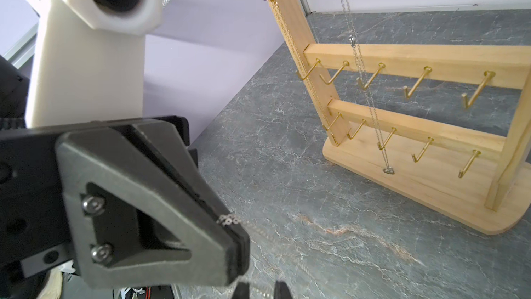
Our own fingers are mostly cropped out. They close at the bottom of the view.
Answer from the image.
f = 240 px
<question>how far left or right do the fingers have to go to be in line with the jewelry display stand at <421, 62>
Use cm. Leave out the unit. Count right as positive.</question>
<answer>13.3</answer>
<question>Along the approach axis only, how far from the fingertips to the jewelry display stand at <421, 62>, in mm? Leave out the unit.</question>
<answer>150</answer>
